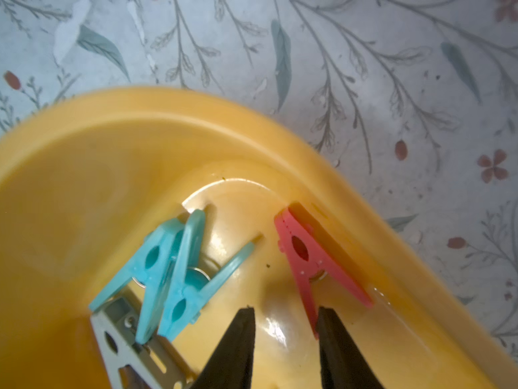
Pick the item nearer the photo's left edge: the red clothespin at 308,263 or the grey clothespin at 130,348? Answer: The grey clothespin
If the grey clothespin at 130,348 tows the red clothespin at 308,263 behind it, which way is the pair heading in the image, left or right? Answer: Left
